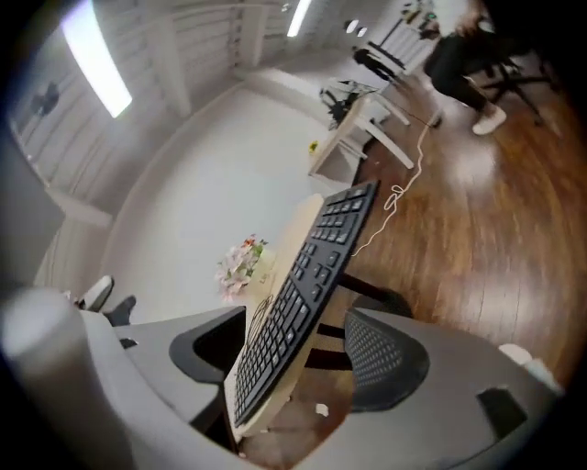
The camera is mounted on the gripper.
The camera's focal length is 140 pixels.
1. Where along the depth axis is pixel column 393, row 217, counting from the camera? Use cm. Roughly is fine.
108
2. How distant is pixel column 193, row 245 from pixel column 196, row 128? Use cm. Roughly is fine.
161
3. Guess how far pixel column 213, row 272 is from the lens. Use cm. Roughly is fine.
132
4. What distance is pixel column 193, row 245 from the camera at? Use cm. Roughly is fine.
129
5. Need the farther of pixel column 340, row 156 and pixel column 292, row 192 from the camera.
pixel column 340, row 156
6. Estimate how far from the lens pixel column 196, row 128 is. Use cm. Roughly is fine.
141
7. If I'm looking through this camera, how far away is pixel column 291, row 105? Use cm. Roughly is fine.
188
